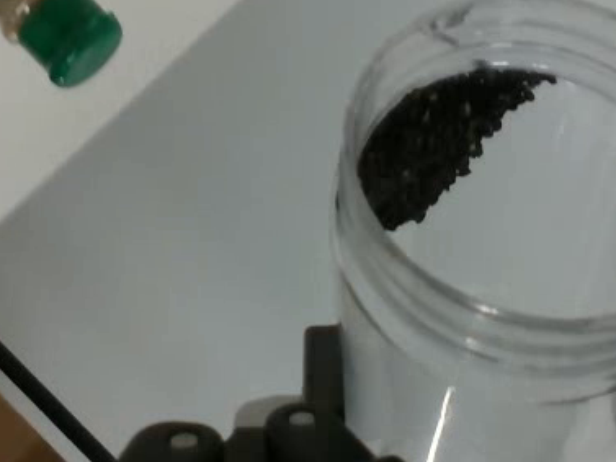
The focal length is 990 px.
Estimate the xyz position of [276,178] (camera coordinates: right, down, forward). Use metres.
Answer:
(-0.033, -0.056, 1.056)

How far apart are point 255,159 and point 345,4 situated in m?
0.19

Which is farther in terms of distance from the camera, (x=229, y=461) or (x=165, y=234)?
(x=165, y=234)

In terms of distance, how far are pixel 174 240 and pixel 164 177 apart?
0.07m

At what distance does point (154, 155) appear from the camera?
3.542 feet

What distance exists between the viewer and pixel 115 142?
3.561ft

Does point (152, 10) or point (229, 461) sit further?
point (152, 10)

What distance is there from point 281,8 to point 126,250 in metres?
0.32

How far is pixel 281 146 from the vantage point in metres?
1.05

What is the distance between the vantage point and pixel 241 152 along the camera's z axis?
105.9cm

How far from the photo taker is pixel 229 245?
108.1 cm

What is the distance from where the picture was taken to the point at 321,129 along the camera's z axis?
103.3 cm

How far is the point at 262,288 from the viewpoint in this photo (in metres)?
1.08

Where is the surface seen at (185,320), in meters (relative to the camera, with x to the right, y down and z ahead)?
(-0.137, 0.101, 1.105)

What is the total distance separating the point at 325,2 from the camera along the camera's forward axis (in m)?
1.01

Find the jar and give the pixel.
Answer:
[533,257]

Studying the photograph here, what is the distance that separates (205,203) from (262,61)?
16.6cm

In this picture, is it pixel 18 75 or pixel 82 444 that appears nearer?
pixel 18 75
